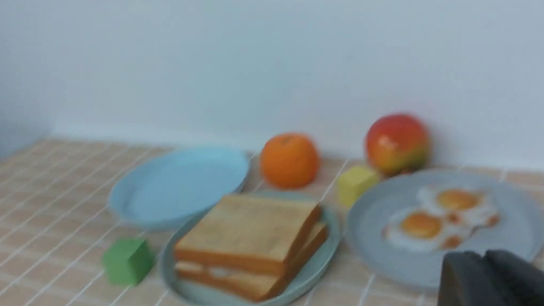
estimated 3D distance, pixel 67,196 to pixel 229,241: 14 inches
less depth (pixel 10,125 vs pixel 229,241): pixel 229,241
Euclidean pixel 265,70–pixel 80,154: 15 inches
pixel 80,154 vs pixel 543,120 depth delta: 12 inches
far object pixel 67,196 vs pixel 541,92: pixel 67,196
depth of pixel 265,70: 27 inches
